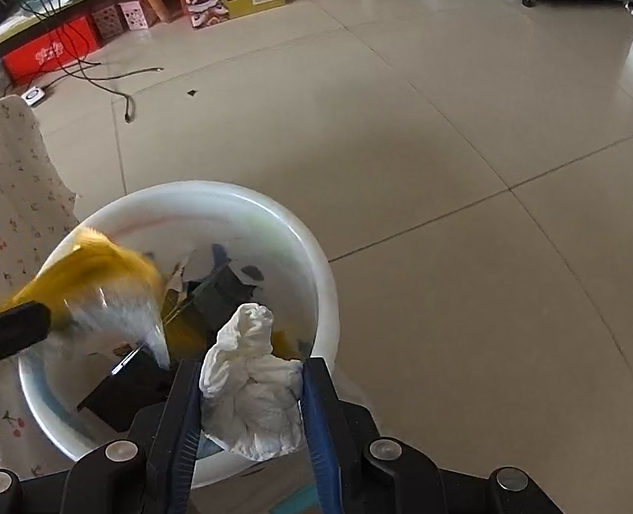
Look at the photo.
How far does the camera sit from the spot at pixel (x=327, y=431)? 8.2 cm
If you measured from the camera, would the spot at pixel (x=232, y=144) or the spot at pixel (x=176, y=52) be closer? The spot at pixel (x=232, y=144)
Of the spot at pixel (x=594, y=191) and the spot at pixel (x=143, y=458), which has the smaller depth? The spot at pixel (x=143, y=458)
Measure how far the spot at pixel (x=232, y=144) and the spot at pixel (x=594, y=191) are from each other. 67.1 cm
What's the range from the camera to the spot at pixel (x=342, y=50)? 88.4 cm
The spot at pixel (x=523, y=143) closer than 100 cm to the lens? Yes
